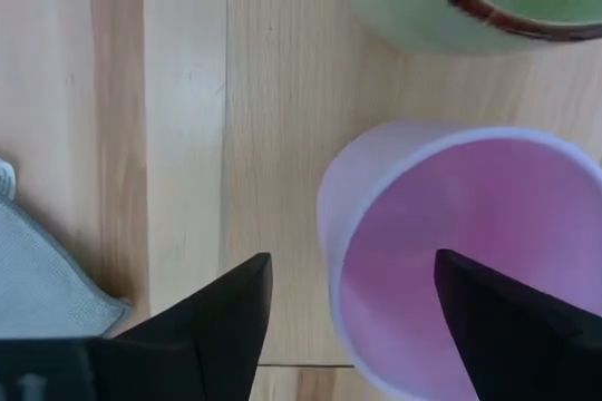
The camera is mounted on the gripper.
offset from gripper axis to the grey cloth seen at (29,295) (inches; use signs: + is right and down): -7.3, 2.7
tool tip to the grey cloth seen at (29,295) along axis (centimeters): 8.6
